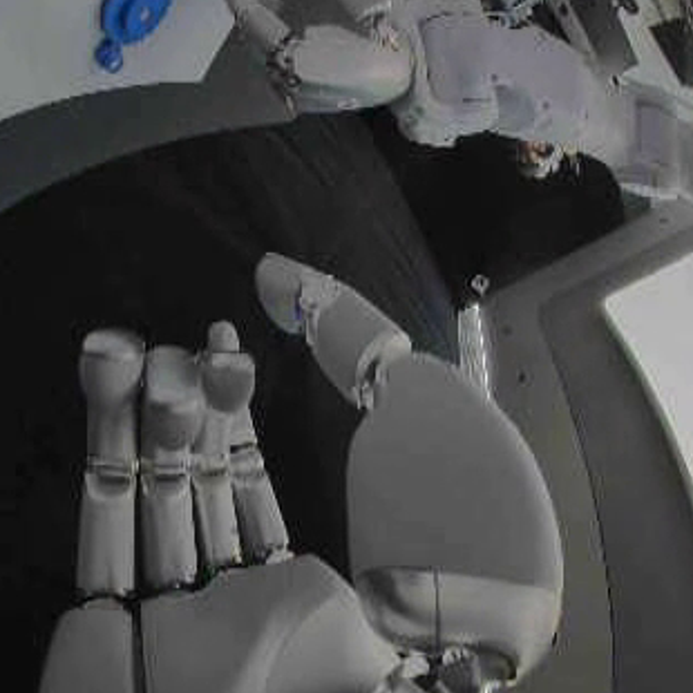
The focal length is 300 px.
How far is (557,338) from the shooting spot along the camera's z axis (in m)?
2.318

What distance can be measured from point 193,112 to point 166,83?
10.8 cm

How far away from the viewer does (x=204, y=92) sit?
1.116 feet

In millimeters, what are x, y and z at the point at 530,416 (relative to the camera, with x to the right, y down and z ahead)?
(1467, 402, 2136)

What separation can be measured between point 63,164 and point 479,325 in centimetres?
327.9

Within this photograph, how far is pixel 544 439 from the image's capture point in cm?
196.3

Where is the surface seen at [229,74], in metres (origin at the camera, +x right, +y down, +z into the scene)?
(-0.154, -0.323, 0.352)

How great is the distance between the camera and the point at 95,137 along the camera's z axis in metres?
0.222

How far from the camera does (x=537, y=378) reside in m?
2.270

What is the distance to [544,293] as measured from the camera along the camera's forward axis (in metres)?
2.675

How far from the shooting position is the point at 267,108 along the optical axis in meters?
0.557

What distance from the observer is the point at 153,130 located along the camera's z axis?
0.310 m

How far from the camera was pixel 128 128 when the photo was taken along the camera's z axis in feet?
0.863

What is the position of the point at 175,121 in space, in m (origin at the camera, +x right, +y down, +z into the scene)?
(-0.229, -0.266, 0.341)
